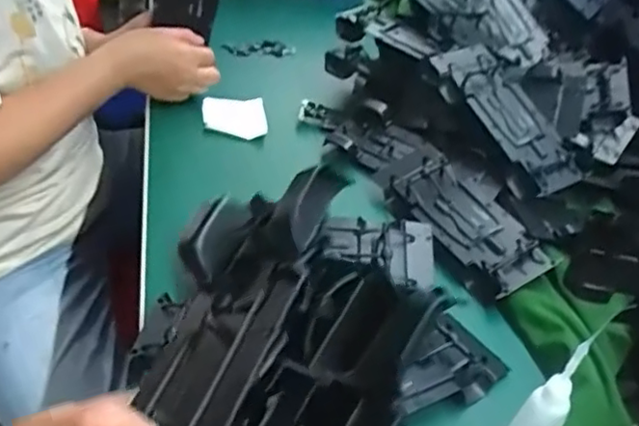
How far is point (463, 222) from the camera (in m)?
0.582
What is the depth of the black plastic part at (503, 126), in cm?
65.8
